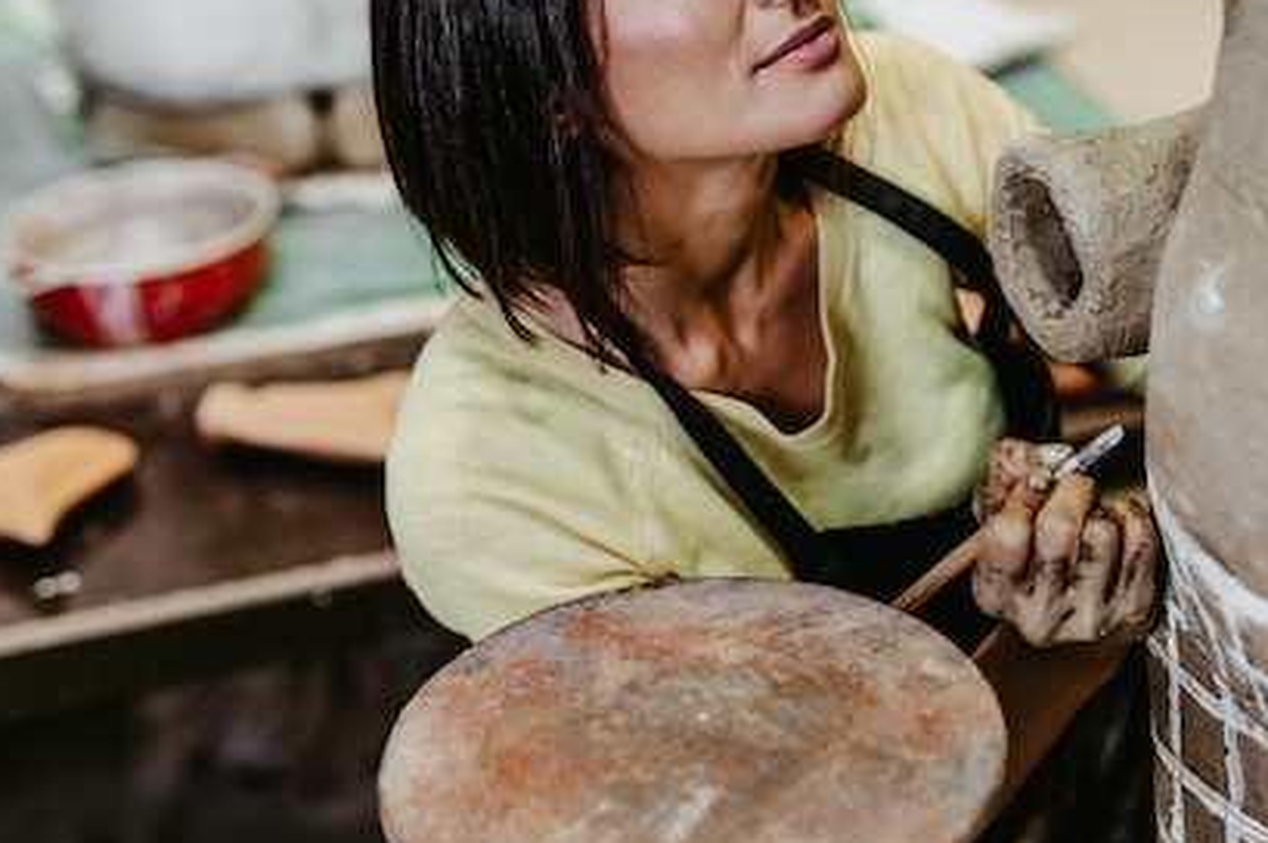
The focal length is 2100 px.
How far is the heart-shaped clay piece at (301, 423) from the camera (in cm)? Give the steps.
Endpoints: (194, 418), (396, 418)
Actual size ≈ 19.8 cm
Size in the image = 396 - 194 = 202 px
Distance = focal length · actual size / size in the image = 2100 · 19.8 / 202 = 205.8 cm
